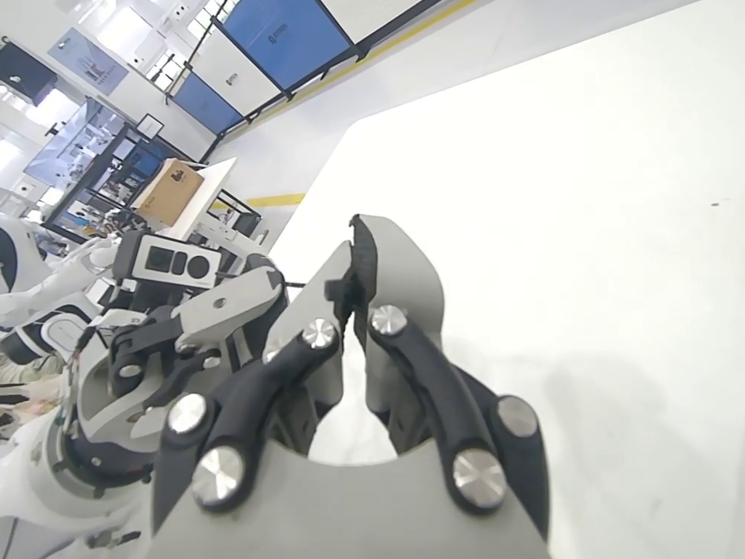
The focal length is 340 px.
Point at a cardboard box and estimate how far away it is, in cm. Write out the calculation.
Position in the image: (167, 193)
Edges: (147, 221), (189, 165)
Apparent span = sqrt((189 - 147)**2 + (221 - 165)**2) = 70 px
True span ~ 32.1 cm
Distance from the camera = focal length * true span / apparent span = 340 * 32.1 / 70 = 155.9 cm
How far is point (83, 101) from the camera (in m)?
3.996
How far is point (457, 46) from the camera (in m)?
2.021
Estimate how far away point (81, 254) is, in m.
1.121
